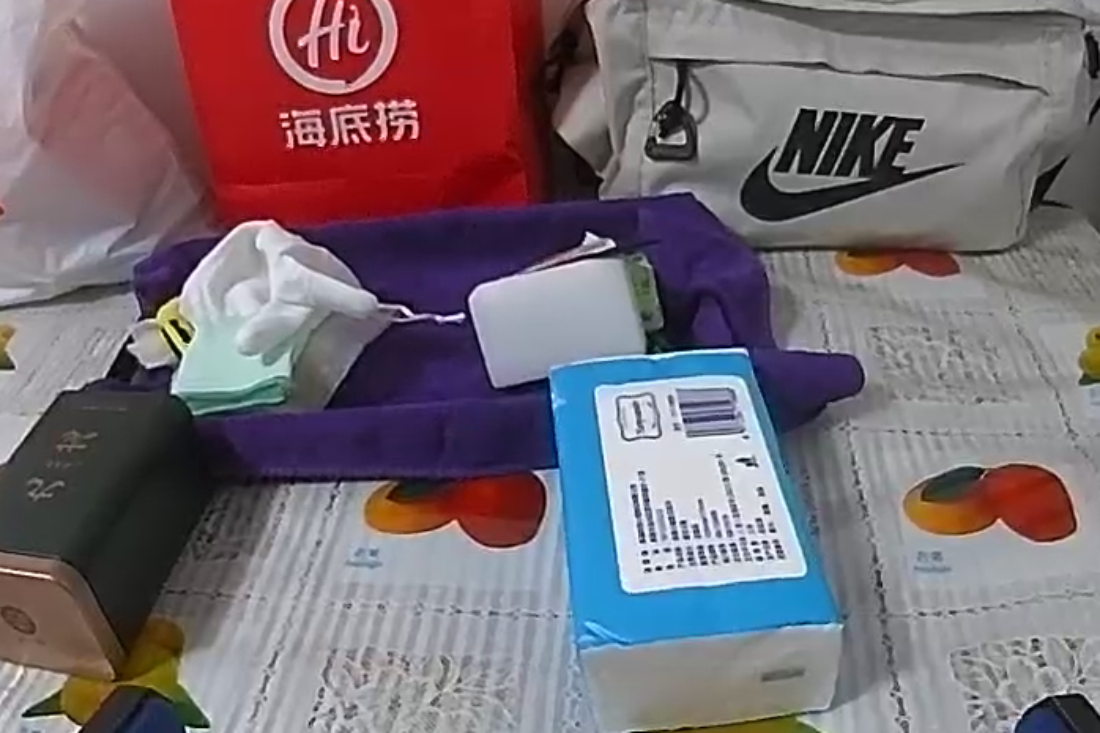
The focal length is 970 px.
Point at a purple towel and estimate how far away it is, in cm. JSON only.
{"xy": [418, 267], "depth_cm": 60.1}
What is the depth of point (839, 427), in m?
0.471
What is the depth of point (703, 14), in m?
0.559
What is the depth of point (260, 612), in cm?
39.2
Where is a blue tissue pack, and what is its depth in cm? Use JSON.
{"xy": [706, 615], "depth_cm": 30.9}
